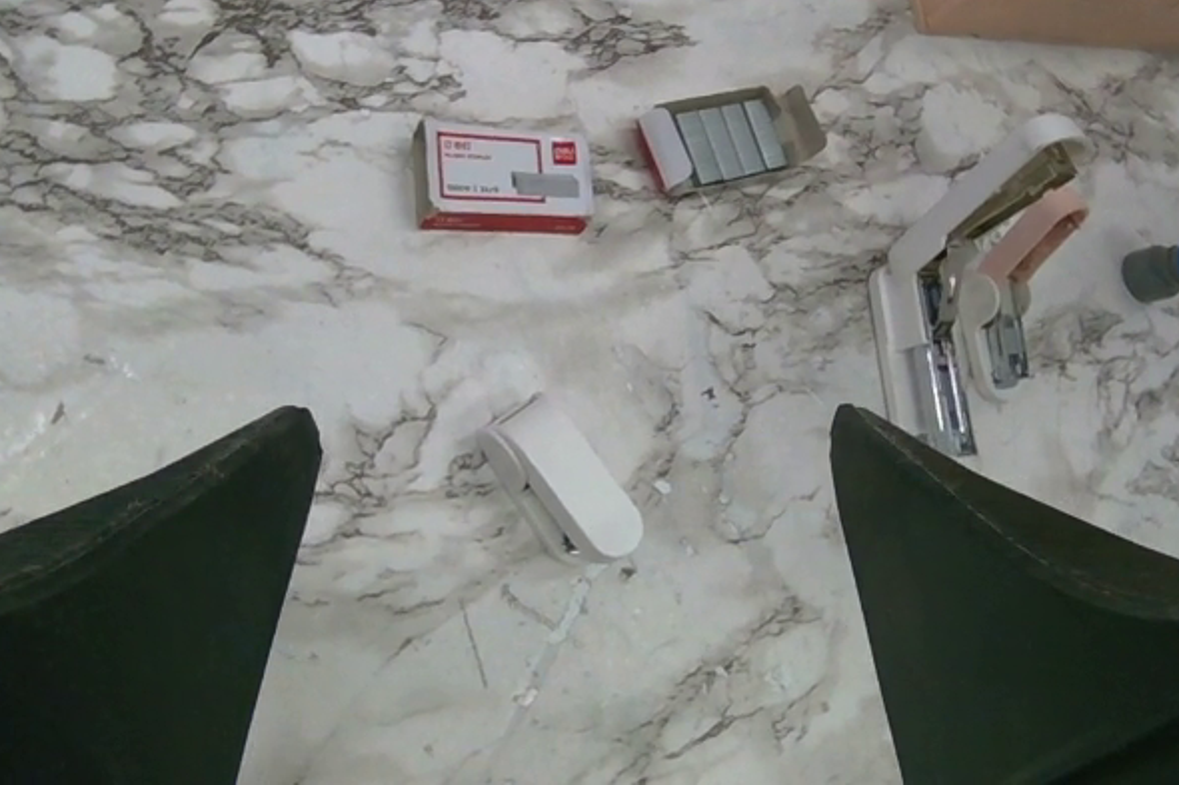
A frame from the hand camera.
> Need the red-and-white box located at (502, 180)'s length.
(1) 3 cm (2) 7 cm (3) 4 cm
2
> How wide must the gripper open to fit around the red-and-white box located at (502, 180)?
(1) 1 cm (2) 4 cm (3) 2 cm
2
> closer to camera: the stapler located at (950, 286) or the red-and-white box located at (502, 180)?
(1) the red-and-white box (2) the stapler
1
